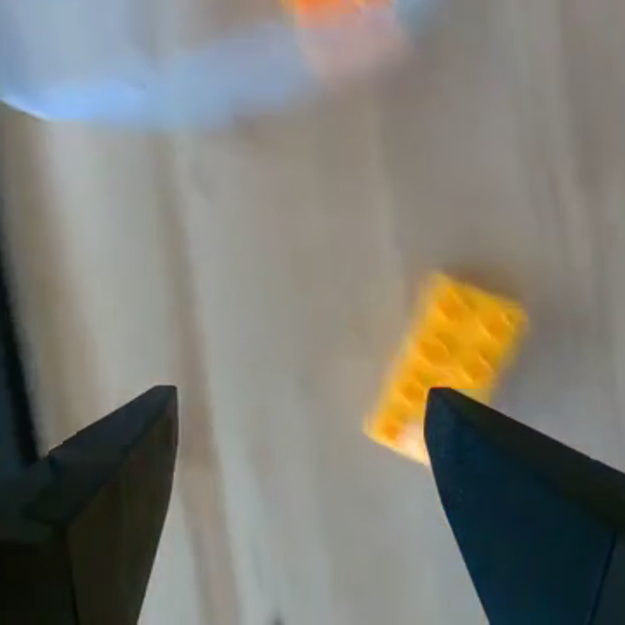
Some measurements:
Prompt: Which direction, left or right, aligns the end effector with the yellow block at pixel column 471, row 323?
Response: My answer: right.

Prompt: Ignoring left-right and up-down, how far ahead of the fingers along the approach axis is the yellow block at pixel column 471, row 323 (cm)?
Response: Estimated 8.4 centimeters.

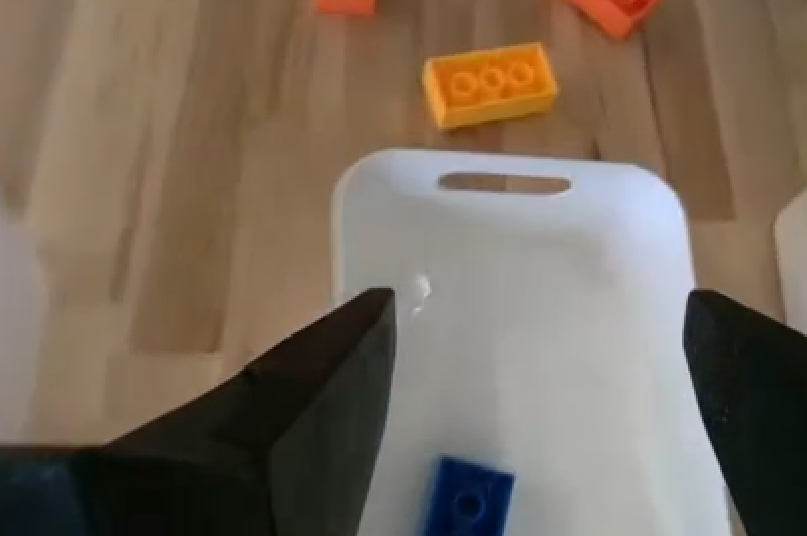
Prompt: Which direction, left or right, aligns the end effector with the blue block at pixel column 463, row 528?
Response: My answer: left.

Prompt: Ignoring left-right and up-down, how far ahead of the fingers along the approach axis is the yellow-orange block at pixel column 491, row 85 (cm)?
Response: Estimated 25.0 centimeters.

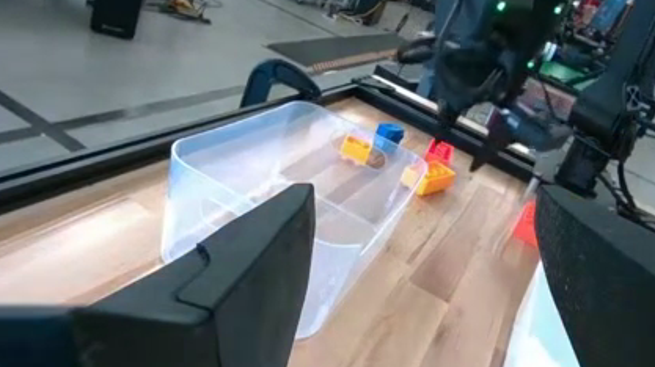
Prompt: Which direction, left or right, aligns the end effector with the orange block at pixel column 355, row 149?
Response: My answer: left.

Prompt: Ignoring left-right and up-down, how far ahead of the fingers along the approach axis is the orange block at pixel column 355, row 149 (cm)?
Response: Estimated 34.5 centimeters.

